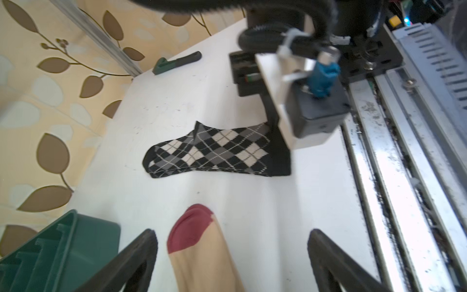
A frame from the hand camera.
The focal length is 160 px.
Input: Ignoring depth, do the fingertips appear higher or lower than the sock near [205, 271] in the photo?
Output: Higher
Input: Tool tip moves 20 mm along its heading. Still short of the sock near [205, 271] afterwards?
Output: Yes
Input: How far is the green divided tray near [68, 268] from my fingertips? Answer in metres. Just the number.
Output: 0.284
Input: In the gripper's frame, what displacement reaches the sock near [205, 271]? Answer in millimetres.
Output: 34 left, then 136 down, then 56 forward
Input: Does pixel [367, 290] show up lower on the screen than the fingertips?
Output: Yes
